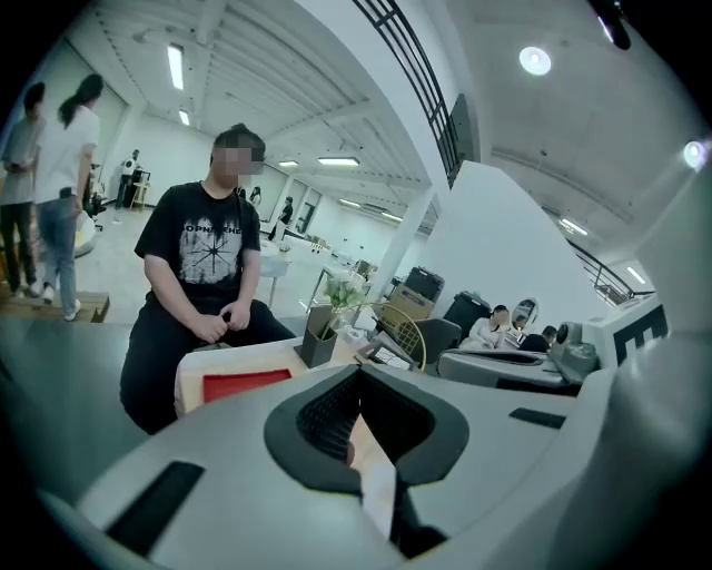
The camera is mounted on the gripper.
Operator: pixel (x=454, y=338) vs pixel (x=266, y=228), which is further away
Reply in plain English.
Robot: Pixel (x=266, y=228) is farther.
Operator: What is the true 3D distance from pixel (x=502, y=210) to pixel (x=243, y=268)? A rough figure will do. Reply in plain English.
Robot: About 3.8 m.
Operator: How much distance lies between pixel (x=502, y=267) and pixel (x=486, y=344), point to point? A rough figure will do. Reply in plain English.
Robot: Close to 1.5 m.
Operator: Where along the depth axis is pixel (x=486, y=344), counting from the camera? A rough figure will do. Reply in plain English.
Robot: Close to 1.6 m.
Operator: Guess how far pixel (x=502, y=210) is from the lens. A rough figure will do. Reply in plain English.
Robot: Estimated at 2.4 m.
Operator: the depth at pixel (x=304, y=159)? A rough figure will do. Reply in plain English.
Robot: That's 3.9 m.
